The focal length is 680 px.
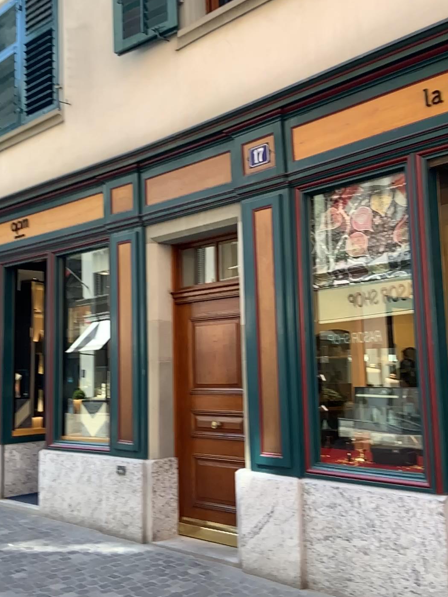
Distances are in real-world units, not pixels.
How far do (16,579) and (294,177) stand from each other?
348cm

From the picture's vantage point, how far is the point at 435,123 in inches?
165

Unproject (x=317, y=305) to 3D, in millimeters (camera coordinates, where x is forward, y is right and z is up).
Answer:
(4986, 680, -48)

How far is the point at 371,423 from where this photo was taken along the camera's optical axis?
4.86 metres

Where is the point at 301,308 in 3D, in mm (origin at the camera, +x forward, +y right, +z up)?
(4961, 561, -71)

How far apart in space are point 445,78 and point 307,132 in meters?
1.05

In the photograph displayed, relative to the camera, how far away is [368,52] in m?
4.50

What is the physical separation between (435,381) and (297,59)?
2.48 meters

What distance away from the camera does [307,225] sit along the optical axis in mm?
4998

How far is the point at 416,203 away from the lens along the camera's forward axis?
4.29 m

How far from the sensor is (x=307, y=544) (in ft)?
15.4

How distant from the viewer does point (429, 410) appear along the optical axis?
13.7 feet

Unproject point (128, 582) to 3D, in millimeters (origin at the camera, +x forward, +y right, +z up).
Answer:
(4759, -661, -1974)

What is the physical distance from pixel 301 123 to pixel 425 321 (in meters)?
1.70

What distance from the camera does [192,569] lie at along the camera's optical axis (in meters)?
5.02

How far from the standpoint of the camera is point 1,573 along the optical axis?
194 inches
